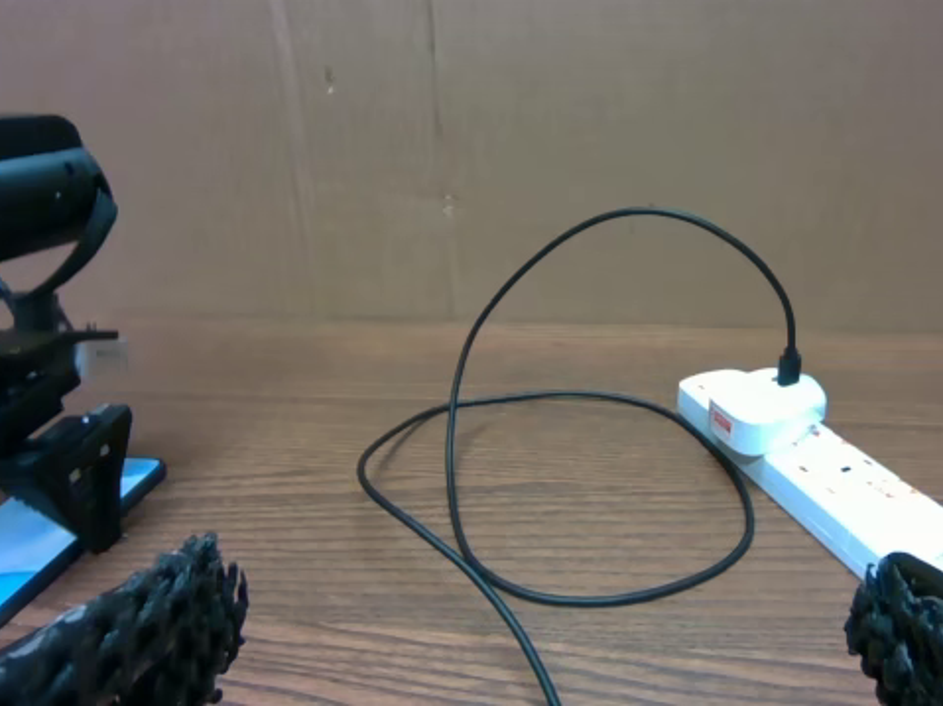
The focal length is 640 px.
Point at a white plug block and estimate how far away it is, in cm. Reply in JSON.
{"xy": [865, 512], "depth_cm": 33.7}
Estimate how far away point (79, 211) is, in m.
0.327
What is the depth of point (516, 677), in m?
0.283
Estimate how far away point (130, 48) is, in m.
0.571
